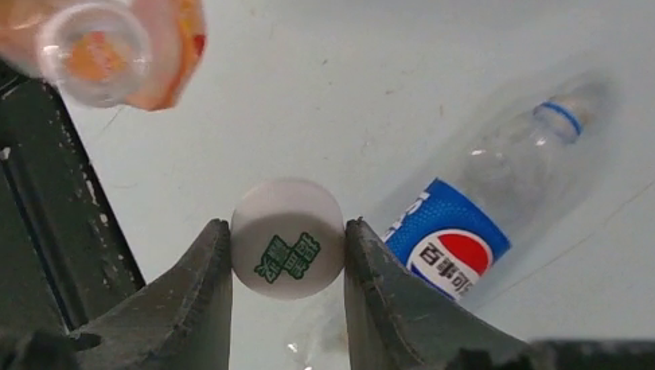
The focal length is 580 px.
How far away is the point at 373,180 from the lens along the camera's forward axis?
0.40 metres

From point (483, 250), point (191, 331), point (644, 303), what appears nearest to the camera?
point (191, 331)

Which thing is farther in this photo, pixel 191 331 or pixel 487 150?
pixel 487 150

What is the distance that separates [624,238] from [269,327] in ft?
0.77

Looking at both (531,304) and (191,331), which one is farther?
(531,304)

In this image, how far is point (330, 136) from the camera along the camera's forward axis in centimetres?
40.7

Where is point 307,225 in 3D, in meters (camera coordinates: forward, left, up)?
(0.140, 0.005, -0.010)

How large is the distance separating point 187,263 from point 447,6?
1.122ft

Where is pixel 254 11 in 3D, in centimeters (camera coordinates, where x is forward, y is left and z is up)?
(42.5, 5.5, 13.0)

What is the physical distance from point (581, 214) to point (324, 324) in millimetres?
181

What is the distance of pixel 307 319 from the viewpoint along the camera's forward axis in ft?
1.30

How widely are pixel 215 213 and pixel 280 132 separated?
0.07 meters

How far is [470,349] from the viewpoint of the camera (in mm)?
71

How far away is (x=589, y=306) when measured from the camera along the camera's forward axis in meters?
0.37

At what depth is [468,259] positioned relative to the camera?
0.34 meters

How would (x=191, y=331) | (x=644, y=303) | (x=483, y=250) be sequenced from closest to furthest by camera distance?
(x=191, y=331) → (x=483, y=250) → (x=644, y=303)

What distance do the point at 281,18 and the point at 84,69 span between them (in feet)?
0.88

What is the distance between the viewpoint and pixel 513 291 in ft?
1.25

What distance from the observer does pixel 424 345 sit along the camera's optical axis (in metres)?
0.07

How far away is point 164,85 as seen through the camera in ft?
0.71

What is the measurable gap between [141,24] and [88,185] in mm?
287

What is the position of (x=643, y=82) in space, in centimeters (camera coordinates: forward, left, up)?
(38.0, -20.3, 6.6)

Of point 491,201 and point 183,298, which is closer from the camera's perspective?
point 183,298
